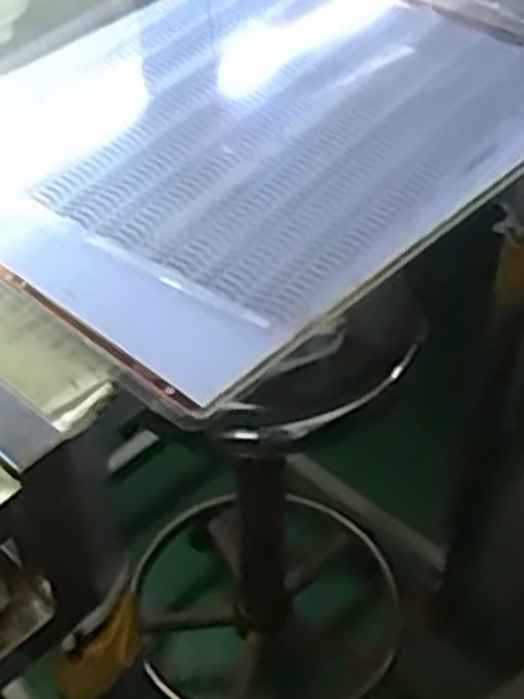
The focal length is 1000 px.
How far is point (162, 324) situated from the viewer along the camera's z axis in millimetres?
1323

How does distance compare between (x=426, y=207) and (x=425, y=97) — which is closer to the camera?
(x=426, y=207)

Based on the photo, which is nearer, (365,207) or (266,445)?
(365,207)

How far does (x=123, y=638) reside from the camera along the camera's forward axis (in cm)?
63.6

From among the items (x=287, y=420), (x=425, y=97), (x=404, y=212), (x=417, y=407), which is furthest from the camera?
(x=417, y=407)

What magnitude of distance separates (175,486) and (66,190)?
0.803 metres

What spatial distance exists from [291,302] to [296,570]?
2.317 ft

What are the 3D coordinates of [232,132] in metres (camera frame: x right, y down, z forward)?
(-0.020, -0.143, 0.660)

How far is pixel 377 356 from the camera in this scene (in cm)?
79.8

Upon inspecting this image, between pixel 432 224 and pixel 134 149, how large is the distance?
20.3 cm

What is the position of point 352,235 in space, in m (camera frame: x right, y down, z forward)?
(0.052, -0.066, 0.586)

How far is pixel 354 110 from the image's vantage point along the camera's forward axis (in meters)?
0.686

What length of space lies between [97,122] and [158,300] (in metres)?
0.245

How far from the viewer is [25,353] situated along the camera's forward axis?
0.531 meters

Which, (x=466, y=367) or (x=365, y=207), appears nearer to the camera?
(x=365, y=207)

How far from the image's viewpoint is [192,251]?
1.909 feet

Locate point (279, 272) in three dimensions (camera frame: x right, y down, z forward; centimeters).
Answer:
(1.0, -4.3, 56.2)

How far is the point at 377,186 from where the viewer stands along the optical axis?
24.47 inches

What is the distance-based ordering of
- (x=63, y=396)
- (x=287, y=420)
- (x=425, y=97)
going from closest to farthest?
1. (x=63, y=396)
2. (x=425, y=97)
3. (x=287, y=420)

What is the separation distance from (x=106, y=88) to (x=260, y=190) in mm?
664

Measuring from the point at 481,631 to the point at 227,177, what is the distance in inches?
31.35

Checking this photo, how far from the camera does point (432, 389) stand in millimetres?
972

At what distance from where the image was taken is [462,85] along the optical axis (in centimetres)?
70.6
